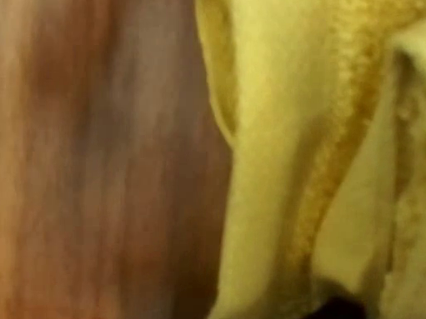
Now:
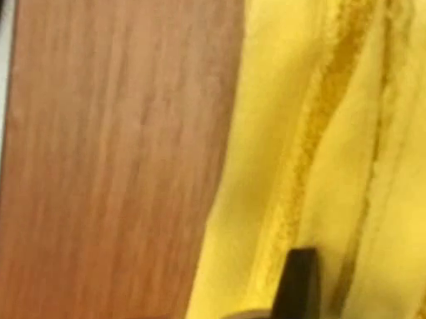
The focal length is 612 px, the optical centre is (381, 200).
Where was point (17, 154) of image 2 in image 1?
out of view
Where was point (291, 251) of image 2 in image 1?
moved
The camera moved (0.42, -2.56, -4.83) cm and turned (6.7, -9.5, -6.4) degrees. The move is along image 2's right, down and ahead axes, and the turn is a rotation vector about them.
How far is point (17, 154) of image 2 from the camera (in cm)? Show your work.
Same point in image 1: out of view, so can't triangulate
Depth by eye ≈ 17.7 cm
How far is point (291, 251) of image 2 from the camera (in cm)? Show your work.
Same point in image 1: it moved, so can't triangulate
Depth by eye ≈ 15.2 cm
